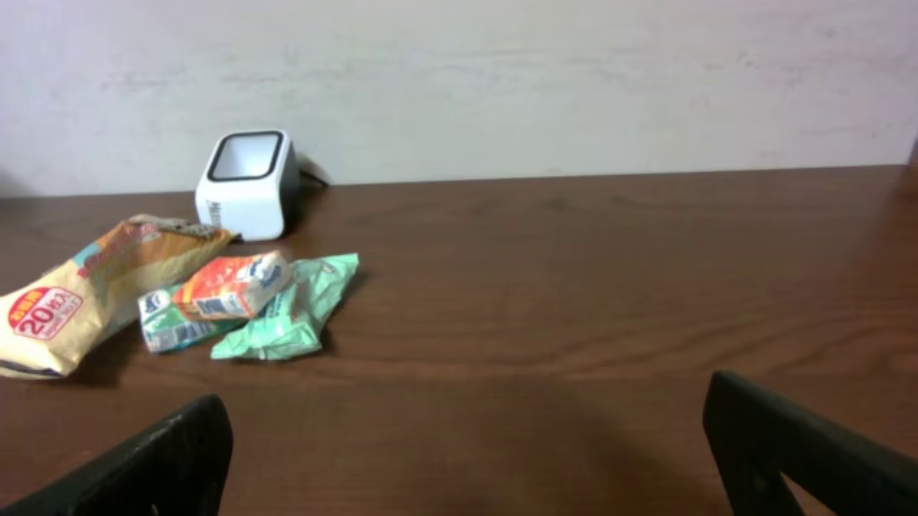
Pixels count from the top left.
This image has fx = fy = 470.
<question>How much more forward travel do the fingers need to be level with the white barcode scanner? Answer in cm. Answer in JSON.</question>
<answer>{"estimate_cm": 38}</answer>
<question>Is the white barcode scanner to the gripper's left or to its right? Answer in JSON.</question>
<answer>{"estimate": "left"}</answer>
